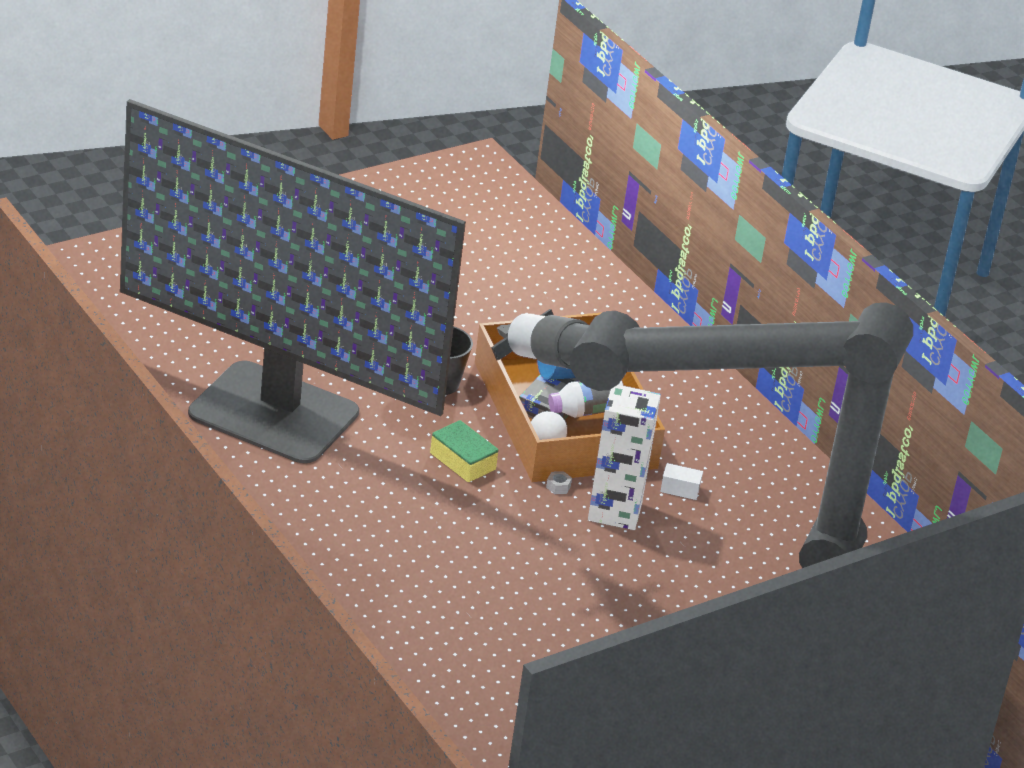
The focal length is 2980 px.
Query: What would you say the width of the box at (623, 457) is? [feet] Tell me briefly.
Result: Somewhere near 0.2 feet.
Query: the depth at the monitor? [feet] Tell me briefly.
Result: Depth: 14.2 feet.
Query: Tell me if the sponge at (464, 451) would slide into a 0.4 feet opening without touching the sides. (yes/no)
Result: Yes
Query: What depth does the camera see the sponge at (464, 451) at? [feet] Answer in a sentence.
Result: It's roughly 14.4 feet from the lens.
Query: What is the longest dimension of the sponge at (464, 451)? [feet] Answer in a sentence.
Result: My estimate is 0.3 feet.
